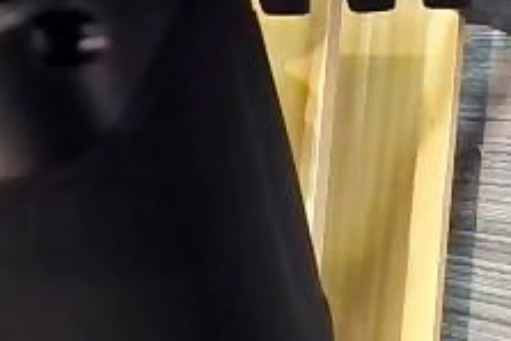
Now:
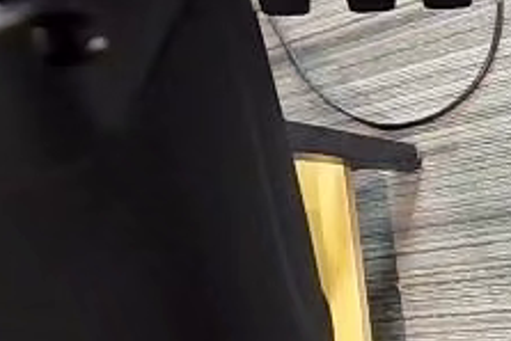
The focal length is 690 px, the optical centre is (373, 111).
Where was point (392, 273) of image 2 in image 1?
[478, 137]
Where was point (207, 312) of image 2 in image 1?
on the gripper
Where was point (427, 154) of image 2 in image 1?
out of view
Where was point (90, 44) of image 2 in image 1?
on the gripper
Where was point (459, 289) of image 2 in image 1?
out of view
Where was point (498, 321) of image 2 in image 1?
out of view
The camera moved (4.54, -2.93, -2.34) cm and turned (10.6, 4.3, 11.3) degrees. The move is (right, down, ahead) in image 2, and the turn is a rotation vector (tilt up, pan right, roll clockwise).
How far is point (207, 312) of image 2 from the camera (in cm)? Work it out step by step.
In image 1: it moves with the camera, so can't triangulate
Estimated depth ~ 5.6 cm
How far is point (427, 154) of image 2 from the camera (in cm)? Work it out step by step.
In image 1: out of view, so can't triangulate
Estimated depth ~ 67.0 cm
